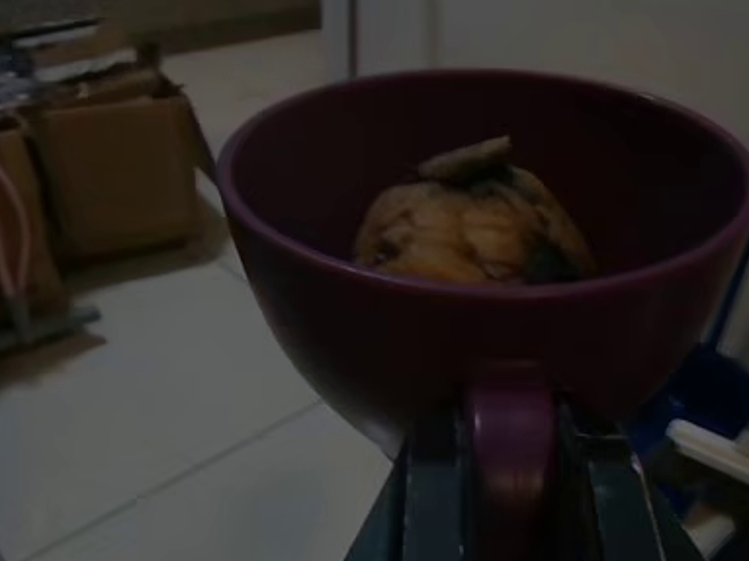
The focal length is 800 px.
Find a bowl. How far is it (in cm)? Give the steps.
Location: (489, 247)
Opposite edges: (233, 136), (686, 352)
Apparent span = √((686 − 233)² + (352 − 136)²) = 502 px
Physical span ≈ 8.3 cm
Distance from the camera = focal length × physical span ÷ apparent span = 800 × 8.3 ÷ 502 = 13.2 cm
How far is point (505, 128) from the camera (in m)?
0.167
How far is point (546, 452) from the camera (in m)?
0.094
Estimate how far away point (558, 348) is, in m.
0.105
